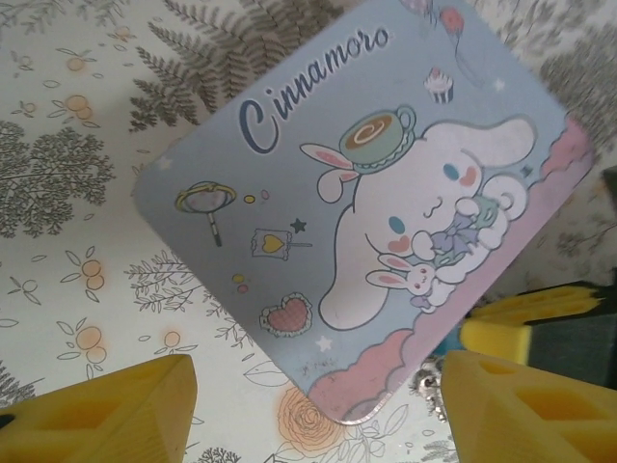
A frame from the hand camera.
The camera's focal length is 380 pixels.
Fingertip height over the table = 124 millimeters
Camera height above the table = 220 millimeters
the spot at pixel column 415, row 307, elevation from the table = 75 millimeters
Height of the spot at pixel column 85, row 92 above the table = 0 millimeters
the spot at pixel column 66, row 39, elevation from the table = 0 millimeters
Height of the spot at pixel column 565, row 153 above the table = 76 millimeters
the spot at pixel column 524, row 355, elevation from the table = 56 millimeters
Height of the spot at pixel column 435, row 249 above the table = 75 millimeters
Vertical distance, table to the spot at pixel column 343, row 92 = 76 millimeters
